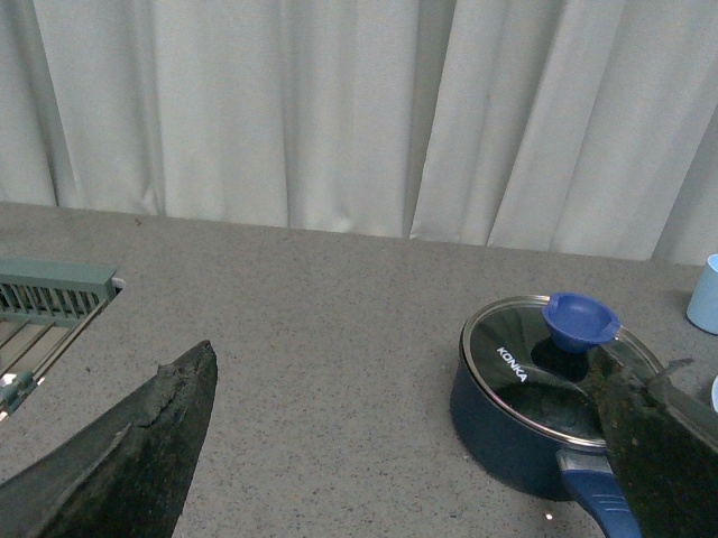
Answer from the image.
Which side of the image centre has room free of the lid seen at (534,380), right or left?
left
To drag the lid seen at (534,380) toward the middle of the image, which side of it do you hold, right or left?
left
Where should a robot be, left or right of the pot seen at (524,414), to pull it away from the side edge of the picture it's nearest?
left
